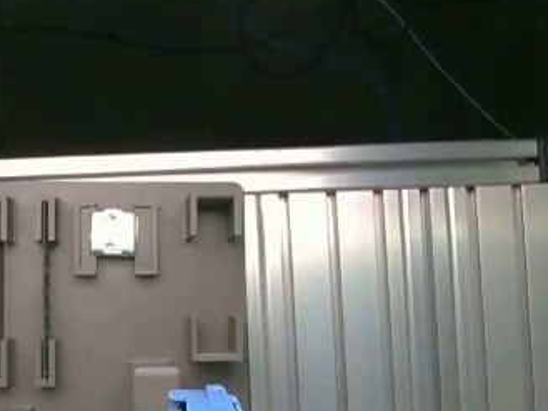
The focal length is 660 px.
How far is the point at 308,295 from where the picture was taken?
0.546m

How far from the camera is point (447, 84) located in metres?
1.526

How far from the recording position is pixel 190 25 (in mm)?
1431

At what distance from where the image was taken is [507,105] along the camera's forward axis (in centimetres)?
154.4

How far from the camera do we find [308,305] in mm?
544

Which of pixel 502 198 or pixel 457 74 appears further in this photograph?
pixel 457 74

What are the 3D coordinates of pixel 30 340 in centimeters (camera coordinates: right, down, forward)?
(-18.9, 10.4, 48.6)

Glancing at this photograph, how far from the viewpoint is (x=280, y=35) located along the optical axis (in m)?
1.472

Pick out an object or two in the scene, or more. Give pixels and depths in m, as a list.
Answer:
- grey plate (74, 353): 0.492 m

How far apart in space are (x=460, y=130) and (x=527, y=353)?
1.001 m

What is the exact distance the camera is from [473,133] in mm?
1521

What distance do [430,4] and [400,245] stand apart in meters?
1.107

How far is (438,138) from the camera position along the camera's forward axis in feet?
4.937

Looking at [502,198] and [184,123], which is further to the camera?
[184,123]

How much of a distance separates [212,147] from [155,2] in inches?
13.01

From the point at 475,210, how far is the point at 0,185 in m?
0.392

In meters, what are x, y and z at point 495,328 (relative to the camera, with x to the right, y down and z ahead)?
(0.183, 0.104, 0.572)

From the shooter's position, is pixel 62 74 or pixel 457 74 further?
pixel 457 74
